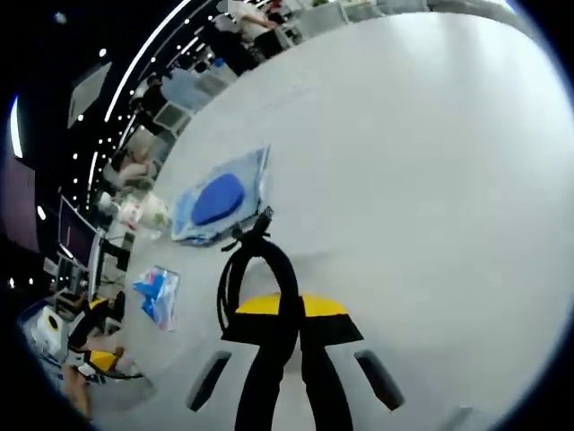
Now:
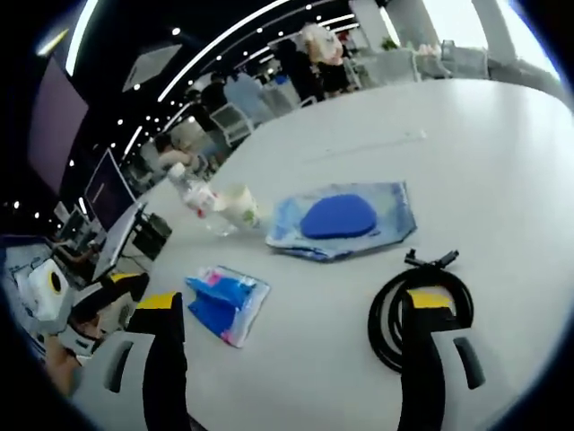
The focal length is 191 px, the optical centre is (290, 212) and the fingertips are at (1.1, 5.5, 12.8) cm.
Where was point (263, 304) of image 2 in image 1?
[176, 292]
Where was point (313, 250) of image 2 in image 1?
[197, 238]
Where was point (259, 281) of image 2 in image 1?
[172, 273]
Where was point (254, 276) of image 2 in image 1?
[170, 269]
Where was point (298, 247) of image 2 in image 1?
[189, 237]
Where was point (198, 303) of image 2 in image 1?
[146, 302]
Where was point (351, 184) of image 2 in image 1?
[231, 161]
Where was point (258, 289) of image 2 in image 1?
[169, 281]
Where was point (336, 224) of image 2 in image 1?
[213, 207]
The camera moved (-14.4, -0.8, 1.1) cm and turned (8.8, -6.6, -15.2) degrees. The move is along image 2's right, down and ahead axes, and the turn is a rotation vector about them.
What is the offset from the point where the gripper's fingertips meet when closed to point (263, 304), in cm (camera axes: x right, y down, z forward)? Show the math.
Match in image 1: (176, 292)
Lens distortion: too large to triangulate
Depth by eye ≈ 23.0 cm
Right of the camera ≈ -3.6 cm
Down from the camera ≈ 12.3 cm
From the fingertips = (right, down, depth) - fingertips = (-3.6, 12.3, 23.0) - (1.1, 5.5, 12.8) = (-4.7, 6.8, 10.2) cm
Between the fingers? no
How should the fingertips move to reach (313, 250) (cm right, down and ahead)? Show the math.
Match in image 1: (197, 238)
Lens distortion: too large to triangulate
Depth by eye ≈ 24.8 cm
Right of the camera ≈ 3.0 cm
Down from the camera ≈ 5.1 cm
From the fingertips = (right, down, depth) - fingertips = (3.0, 5.1, 24.8) - (1.1, 5.5, 12.8) = (1.9, -0.4, 12.0) cm
Between the fingers? no
